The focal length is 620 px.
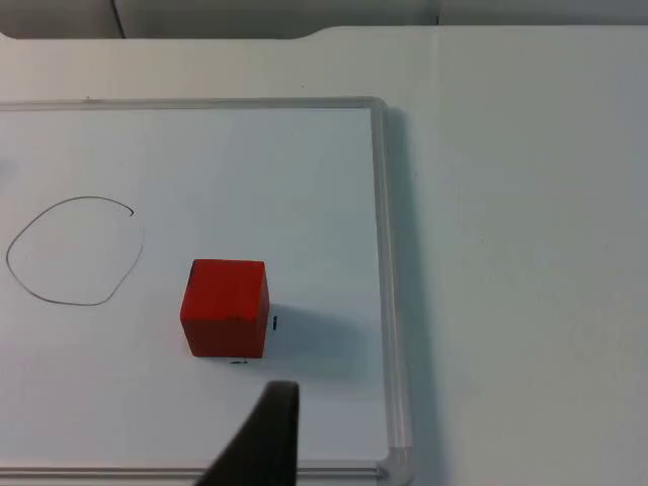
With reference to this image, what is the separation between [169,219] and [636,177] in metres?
0.407

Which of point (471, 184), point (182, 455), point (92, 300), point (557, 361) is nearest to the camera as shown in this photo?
point (182, 455)

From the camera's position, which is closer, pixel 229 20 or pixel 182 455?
pixel 182 455

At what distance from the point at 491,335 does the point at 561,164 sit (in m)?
0.207

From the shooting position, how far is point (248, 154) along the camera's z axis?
572mm

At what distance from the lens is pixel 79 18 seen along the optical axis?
2.579ft

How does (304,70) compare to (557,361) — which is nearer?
(557,361)

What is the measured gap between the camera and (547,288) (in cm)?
46.9

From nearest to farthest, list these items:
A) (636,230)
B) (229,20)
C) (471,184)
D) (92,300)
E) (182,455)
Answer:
1. (182,455)
2. (92,300)
3. (636,230)
4. (471,184)
5. (229,20)

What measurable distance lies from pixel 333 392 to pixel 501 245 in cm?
19.1

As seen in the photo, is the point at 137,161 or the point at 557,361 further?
the point at 137,161

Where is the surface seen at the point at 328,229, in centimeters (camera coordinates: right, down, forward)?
(0.4, -2.6, 50.6)

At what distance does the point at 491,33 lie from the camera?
715 mm

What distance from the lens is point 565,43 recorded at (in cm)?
69.8

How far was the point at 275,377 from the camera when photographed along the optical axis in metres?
0.418

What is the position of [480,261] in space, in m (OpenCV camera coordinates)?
(0.124, 0.001, 0.488)

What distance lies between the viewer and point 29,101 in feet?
2.089

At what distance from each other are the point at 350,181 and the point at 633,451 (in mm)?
298

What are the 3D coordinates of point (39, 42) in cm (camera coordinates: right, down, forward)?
(-33.1, -25.7, 72.9)

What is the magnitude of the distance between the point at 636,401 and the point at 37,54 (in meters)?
0.692

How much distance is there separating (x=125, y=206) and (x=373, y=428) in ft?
0.940

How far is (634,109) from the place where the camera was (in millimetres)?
612

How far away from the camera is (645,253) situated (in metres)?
0.489
